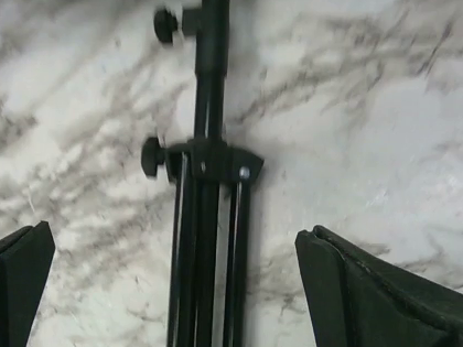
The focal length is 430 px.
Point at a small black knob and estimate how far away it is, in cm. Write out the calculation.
Position in the image: (163, 21)
Edge pixels: (165, 9), (165, 44)
Apparent size = 44 - 9 = 35 px
True size ≈ 2.3 cm
Depth = focal length · true size / apparent size = 430 · 2.3 / 35 = 28.3 cm
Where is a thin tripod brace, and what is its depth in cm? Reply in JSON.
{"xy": [203, 164], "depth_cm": 25.8}
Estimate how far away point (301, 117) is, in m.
0.286
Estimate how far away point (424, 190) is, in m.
0.246
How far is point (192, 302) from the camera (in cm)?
26.1
